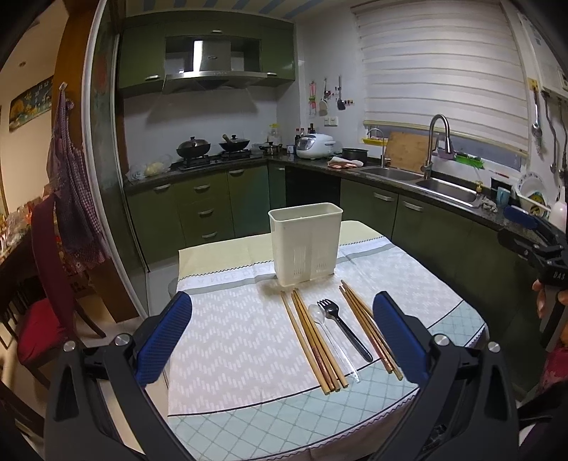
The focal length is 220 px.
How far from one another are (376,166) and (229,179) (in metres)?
1.18

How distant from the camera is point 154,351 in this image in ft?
0.22

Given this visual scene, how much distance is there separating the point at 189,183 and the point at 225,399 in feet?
5.38

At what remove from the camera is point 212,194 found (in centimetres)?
174.6

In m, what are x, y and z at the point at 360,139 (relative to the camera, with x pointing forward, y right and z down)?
(1.630, 0.657, -0.791)

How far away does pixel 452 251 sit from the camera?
0.75 m

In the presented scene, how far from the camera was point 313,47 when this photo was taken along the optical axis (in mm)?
1589

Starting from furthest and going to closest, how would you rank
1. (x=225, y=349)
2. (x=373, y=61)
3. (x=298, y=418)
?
(x=373, y=61) → (x=225, y=349) → (x=298, y=418)

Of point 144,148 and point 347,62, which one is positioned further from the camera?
point 144,148

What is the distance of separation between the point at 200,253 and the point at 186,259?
47 millimetres

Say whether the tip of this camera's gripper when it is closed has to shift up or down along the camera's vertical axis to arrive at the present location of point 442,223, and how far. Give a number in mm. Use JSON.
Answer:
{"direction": "up", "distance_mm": 78}

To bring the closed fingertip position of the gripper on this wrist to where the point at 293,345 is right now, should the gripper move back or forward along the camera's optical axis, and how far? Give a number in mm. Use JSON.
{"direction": "forward", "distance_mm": 194}

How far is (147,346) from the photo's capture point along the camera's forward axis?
6.4 centimetres

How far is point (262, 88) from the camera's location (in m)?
2.09

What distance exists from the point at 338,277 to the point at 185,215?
5.036ft

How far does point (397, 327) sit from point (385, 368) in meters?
0.27

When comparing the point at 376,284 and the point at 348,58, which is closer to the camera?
the point at 376,284

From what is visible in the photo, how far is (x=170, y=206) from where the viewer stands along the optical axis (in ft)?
5.18

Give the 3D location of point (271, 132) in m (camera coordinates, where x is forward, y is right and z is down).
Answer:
(2.327, -0.124, -1.173)

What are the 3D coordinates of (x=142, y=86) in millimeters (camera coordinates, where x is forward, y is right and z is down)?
(1232, -1166, -1235)

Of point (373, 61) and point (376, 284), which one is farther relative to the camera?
point (373, 61)

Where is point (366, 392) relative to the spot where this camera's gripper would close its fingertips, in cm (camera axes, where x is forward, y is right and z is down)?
(10.0, 12.0, 19.0)

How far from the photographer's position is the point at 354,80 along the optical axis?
1439mm

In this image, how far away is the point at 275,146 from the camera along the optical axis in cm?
209.8

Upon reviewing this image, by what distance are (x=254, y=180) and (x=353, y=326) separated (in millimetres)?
1719

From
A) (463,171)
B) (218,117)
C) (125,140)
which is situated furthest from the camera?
(218,117)

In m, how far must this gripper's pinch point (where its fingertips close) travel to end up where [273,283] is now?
0.35
